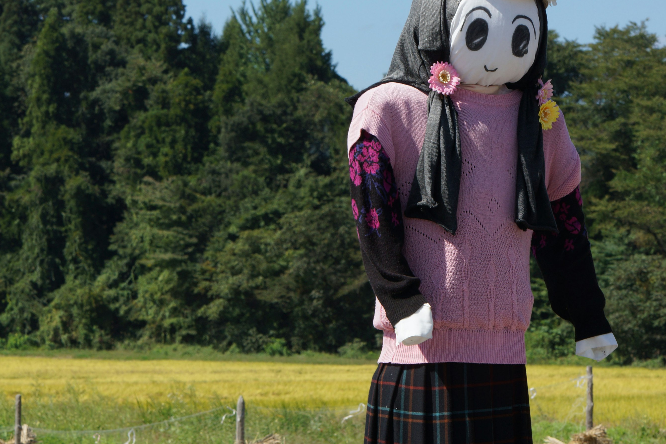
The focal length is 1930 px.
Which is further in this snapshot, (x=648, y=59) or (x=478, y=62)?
(x=648, y=59)

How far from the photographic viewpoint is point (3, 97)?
240 ft

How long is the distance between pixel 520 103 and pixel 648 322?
46.5 metres

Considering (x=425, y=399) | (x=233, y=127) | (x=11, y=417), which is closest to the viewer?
(x=425, y=399)

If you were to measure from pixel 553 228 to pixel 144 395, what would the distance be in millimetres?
28447

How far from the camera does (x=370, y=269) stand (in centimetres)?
522

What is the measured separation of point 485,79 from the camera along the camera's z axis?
556cm

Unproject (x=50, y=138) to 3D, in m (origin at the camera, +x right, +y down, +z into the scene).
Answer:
(-10.26, -3.02, 70.06)

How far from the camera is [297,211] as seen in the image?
61.3m

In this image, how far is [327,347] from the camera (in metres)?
59.6

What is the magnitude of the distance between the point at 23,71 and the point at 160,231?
1444 cm

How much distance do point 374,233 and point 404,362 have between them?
431mm

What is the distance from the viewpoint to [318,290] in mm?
58602

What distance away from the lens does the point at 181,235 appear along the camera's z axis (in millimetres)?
62651

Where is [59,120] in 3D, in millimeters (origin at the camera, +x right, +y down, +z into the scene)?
(-10258, -3790, 72299)

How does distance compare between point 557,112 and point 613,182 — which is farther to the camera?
point 613,182

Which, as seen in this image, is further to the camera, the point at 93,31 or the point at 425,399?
the point at 93,31

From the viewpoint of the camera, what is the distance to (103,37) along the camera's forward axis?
76.8 m

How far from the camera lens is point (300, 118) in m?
68.5

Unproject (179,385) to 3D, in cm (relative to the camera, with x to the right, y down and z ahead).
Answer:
(-287, 306, 3620)

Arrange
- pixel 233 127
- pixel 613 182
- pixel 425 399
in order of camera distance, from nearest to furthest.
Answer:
1. pixel 425 399
2. pixel 613 182
3. pixel 233 127

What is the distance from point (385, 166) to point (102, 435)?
16532mm

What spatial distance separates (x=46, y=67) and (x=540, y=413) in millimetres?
45991
